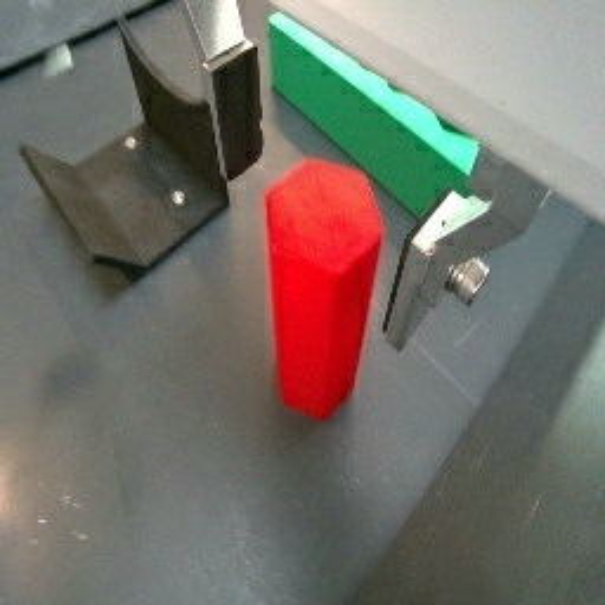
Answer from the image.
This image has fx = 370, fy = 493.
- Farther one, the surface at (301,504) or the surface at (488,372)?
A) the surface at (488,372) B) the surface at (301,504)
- A
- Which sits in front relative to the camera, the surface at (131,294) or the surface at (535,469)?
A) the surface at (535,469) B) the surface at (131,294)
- A
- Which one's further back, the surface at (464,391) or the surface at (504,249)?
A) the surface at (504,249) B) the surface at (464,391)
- A
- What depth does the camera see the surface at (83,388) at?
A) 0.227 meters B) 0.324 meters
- A
